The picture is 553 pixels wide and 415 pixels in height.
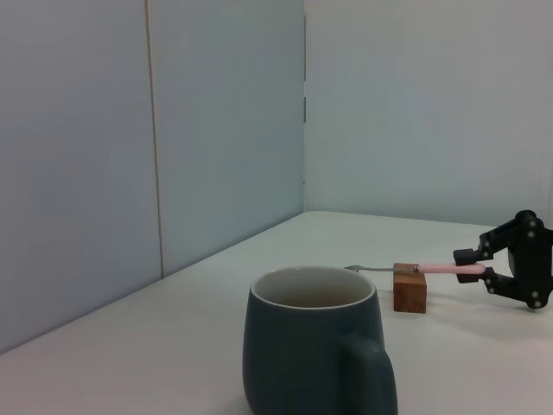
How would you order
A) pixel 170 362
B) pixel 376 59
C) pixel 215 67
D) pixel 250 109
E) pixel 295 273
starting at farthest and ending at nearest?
pixel 376 59 → pixel 250 109 → pixel 215 67 → pixel 170 362 → pixel 295 273

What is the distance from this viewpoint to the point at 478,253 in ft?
1.658

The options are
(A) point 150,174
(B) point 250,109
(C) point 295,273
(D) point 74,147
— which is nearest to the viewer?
(C) point 295,273

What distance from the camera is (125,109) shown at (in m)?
0.533

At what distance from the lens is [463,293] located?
550 mm

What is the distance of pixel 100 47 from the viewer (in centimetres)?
49.6

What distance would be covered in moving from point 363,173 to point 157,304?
0.489 metres

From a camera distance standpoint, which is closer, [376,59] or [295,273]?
[295,273]

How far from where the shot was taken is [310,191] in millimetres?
950

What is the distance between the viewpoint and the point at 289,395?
0.983ft

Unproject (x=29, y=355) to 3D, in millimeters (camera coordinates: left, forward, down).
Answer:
(197, 436, 120)

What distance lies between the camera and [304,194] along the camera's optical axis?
0.953 m

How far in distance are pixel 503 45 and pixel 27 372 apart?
2.450 ft

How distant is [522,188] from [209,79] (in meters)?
0.508

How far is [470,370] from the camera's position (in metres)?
0.399

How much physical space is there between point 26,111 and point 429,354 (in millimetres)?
381

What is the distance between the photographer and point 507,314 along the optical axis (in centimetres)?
49.7

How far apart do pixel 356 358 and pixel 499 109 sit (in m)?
0.646

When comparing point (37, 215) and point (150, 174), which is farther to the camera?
point (150, 174)

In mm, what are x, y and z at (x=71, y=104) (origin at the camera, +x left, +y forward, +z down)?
(177, 473, -94)

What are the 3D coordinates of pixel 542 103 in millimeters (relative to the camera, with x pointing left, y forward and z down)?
(-400, 784, -157)

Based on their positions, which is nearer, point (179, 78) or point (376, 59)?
point (179, 78)

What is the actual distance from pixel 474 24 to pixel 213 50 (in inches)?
15.97
